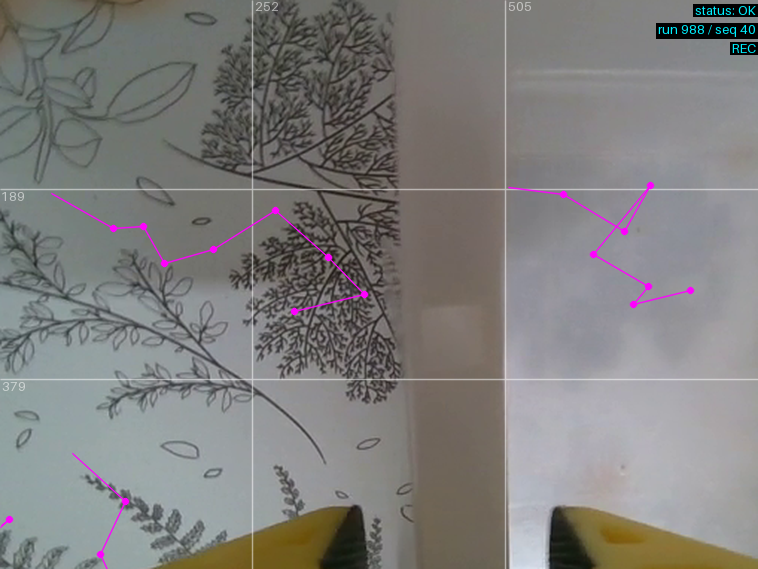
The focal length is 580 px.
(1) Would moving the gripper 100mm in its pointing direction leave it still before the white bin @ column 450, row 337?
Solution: no
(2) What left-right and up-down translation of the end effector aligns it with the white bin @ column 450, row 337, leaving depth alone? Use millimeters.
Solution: left 1, up 8
